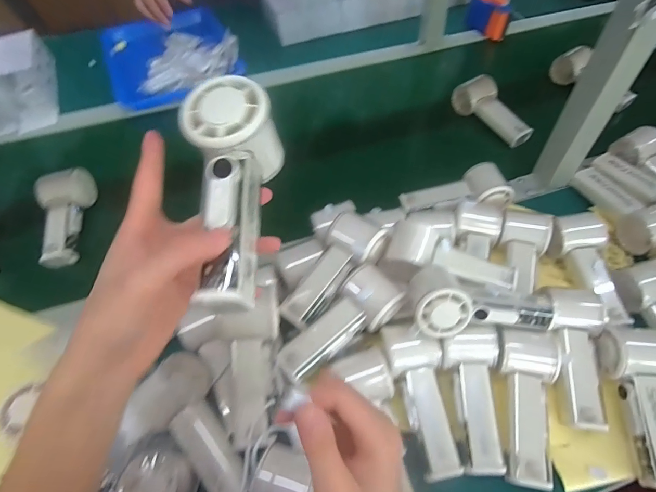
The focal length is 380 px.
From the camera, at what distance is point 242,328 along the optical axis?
393mm

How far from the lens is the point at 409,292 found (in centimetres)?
41.9

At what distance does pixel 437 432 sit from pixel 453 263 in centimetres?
18.1

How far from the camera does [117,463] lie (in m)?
0.375

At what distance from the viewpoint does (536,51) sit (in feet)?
2.696

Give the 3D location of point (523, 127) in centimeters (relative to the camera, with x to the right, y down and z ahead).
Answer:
(33.0, -19.9, 62.8)

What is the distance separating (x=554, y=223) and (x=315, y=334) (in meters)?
0.337

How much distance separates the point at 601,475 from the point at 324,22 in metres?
0.928

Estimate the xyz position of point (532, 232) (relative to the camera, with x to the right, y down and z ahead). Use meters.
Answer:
(0.262, -0.016, 0.475)

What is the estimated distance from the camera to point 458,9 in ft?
3.000

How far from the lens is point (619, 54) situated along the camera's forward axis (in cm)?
39.9

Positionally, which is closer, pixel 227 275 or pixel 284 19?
pixel 227 275

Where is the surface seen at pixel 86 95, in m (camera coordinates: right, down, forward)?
(-0.625, -0.390, 1.016)

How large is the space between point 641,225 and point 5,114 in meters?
1.104

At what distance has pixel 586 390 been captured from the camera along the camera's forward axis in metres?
0.387

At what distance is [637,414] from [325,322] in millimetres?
331

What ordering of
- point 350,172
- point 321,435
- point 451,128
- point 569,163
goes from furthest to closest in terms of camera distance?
point 350,172
point 451,128
point 569,163
point 321,435

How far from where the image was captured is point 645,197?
1.691 ft

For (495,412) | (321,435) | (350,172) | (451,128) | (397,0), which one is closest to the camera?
(321,435)

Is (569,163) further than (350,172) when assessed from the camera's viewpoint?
No

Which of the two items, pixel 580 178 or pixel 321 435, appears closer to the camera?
pixel 321 435

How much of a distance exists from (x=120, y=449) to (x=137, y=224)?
0.880 feet

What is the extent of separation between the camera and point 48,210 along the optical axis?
579 mm
